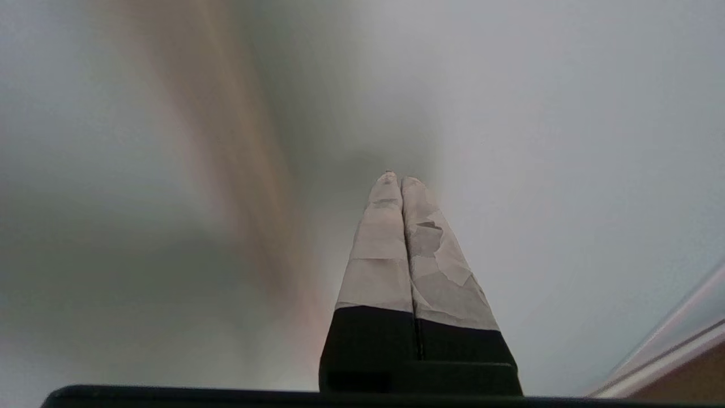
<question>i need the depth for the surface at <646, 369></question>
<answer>0.869 meters</answer>
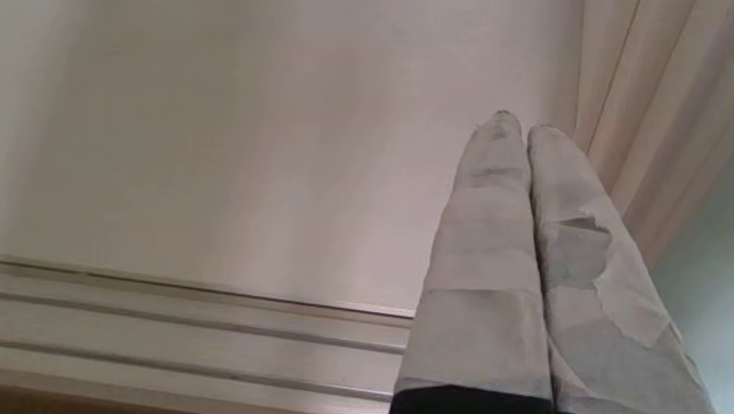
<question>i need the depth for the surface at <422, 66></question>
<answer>0.734 meters</answer>
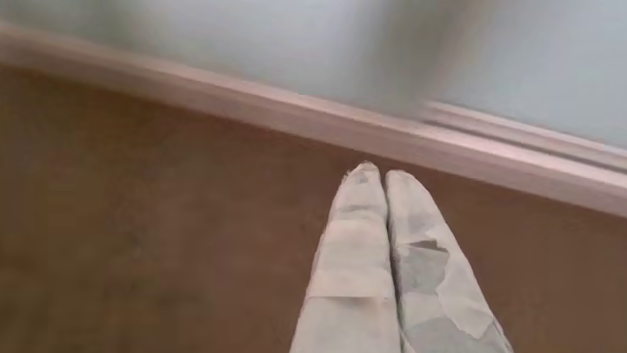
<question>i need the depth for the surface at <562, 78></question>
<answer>0.615 meters</answer>
